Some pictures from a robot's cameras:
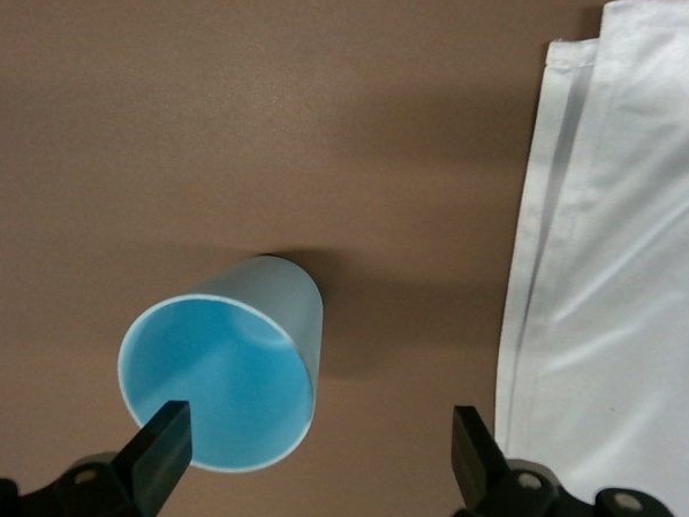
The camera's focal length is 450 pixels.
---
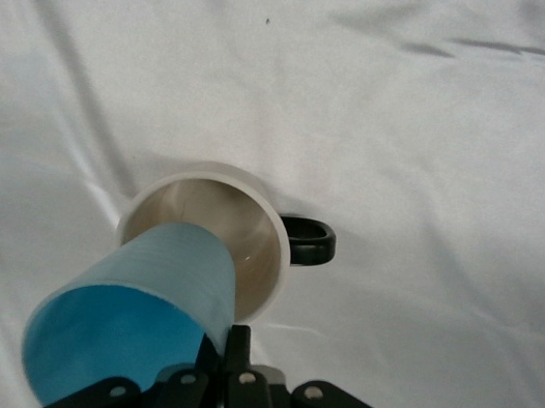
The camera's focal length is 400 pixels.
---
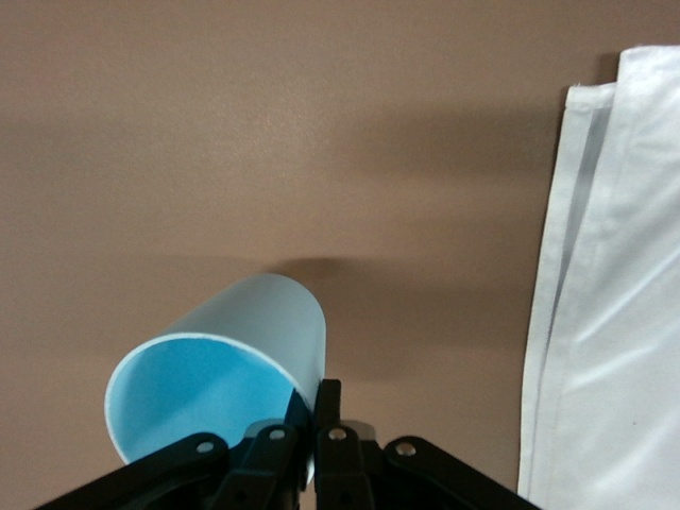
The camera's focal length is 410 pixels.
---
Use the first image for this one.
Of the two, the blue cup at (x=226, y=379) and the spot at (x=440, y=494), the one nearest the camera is the blue cup at (x=226, y=379).
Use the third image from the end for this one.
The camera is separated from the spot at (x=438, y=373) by 25 centimetres.
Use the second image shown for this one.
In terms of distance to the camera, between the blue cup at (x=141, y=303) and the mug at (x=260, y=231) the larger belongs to the mug.
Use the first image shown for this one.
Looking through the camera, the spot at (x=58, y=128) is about 23 centimetres away.
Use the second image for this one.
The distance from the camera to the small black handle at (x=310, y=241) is 26 centimetres.
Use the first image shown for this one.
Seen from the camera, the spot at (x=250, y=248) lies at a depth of 24 centimetres.
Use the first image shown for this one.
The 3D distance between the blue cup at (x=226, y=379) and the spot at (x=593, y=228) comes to 19 centimetres.
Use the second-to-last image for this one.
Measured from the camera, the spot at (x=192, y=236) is 18 centimetres away.
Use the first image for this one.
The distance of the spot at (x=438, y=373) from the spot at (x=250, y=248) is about 12 centimetres.
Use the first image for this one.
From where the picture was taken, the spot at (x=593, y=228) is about 21 centimetres away.
